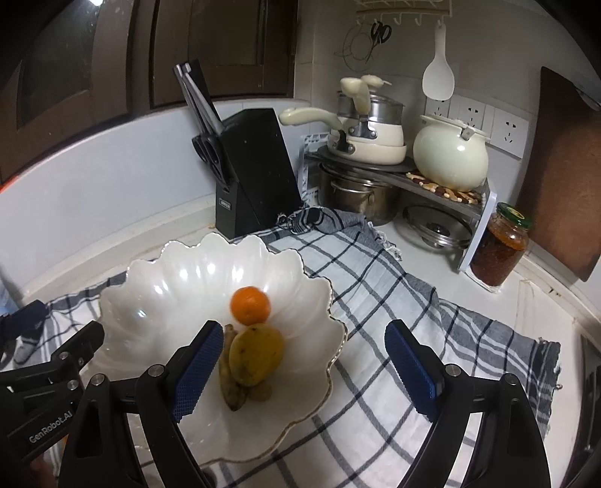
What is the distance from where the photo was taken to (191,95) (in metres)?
0.237

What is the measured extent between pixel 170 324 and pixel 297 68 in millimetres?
628

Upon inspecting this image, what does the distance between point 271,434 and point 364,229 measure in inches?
15.30

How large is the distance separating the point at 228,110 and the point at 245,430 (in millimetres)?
505

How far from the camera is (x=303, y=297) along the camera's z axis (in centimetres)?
26.4

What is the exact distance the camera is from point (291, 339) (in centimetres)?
24.8

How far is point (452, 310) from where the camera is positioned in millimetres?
283

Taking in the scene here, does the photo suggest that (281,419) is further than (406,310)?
No

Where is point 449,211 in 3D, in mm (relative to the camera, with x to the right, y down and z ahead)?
(351, -112, 474)

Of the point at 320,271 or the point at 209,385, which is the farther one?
the point at 320,271

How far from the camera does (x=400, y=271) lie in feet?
1.134

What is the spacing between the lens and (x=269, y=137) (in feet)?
1.112

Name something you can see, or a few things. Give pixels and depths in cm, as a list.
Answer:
- mango [256,355]: 18.8 cm
- banana [233,390]: 17.8 cm
- knife block [259,169]: 36.1 cm
- orange [251,305]: 25.4 cm
- jar [500,244]: 29.7 cm

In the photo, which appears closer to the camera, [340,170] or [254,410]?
[254,410]

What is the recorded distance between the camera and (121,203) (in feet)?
1.039

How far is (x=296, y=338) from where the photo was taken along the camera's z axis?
24.6 centimetres

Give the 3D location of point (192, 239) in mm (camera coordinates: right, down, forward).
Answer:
(-220, -37, 420)

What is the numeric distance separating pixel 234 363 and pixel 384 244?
0.333 meters
